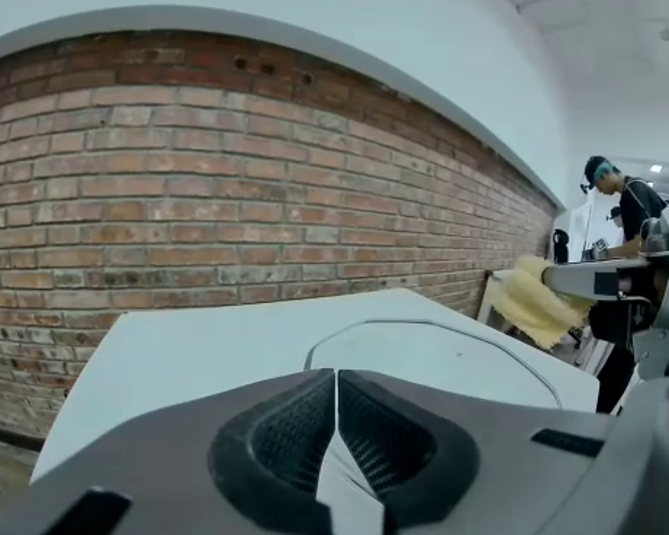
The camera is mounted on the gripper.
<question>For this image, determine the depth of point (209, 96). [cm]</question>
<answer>Roughly 41.6 centimeters from the viewpoint.</answer>
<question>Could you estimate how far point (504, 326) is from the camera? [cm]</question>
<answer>Somewhere near 167.7 centimeters.</answer>
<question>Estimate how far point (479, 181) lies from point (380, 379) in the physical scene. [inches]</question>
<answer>That's roughly 49.3 inches.</answer>
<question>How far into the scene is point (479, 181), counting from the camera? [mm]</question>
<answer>Point (479, 181) sits about 978 millimeters away.</answer>
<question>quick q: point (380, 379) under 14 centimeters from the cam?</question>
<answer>yes</answer>
